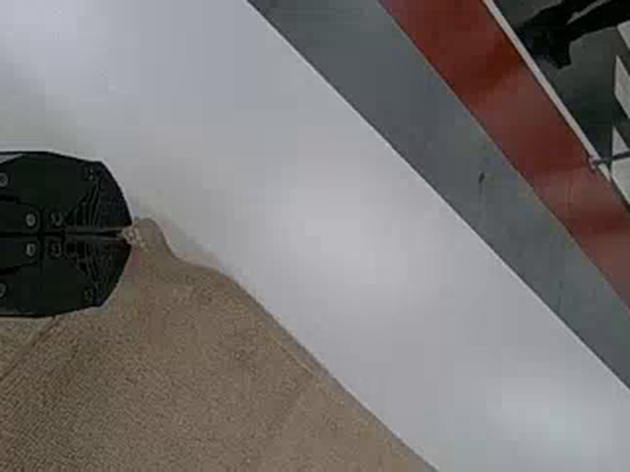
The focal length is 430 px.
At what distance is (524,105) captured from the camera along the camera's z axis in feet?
8.536

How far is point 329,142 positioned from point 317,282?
0.114 meters

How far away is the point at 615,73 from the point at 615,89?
19.5 cm

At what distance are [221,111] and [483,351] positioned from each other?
328mm

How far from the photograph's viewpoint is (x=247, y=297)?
269 millimetres

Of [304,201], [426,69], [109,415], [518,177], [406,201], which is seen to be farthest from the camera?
[518,177]

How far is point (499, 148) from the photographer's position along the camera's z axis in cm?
230.2

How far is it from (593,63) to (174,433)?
4255mm

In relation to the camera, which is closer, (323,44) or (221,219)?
(221,219)

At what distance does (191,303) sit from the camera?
0.248 meters

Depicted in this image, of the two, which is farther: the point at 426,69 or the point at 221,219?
the point at 426,69

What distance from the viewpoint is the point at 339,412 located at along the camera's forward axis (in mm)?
299

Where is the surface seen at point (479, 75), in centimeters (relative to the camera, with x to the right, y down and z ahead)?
(85.9, -84.8, 232.6)

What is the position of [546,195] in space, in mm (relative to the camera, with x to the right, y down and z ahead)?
(1299, -229, 2535)

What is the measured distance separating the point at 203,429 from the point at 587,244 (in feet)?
10.046

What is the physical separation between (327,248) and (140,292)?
0.465 feet

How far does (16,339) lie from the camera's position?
0.190m

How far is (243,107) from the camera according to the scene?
0.296 m

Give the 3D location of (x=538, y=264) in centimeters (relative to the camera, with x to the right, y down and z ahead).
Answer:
(115.3, 14.8, 232.9)

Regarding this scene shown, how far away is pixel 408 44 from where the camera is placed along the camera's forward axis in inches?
77.72

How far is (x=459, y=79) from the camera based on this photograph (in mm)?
2192

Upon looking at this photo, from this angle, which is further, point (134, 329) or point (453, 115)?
point (453, 115)

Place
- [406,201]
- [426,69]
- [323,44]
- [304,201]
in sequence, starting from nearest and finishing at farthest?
[304,201] < [406,201] < [323,44] < [426,69]
